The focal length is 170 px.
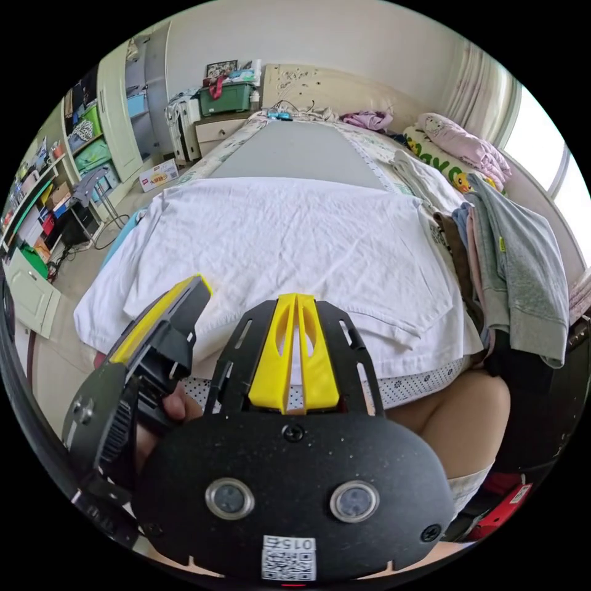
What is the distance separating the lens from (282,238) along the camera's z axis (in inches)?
10.71

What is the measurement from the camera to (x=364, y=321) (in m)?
0.212

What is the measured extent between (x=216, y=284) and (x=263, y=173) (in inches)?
14.57

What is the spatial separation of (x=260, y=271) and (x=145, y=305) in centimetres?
17.0

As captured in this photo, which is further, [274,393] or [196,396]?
[196,396]

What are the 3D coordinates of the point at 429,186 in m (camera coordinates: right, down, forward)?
(0.512, -0.438, 0.468)

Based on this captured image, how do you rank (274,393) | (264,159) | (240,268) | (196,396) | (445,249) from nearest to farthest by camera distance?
(274,393)
(196,396)
(240,268)
(445,249)
(264,159)

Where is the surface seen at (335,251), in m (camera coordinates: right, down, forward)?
(0.060, -0.077, 0.269)

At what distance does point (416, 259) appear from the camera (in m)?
0.281

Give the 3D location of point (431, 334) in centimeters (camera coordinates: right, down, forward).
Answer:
(20.4, 5.3, 21.3)

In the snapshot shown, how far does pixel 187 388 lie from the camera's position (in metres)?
0.177

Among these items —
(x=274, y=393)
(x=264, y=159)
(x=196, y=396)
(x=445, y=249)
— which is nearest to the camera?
(x=274, y=393)

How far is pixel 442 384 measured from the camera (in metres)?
0.224

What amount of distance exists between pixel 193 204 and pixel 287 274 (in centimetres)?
27.3

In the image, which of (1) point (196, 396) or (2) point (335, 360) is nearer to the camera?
(2) point (335, 360)

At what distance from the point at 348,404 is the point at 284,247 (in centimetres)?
24.3

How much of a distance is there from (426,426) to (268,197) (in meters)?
0.595

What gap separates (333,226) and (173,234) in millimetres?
295

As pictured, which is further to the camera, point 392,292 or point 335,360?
point 392,292

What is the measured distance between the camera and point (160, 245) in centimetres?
24.0

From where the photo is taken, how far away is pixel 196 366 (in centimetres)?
17.5

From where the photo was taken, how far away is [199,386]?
0.588 feet

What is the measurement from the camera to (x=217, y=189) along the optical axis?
1.056ft
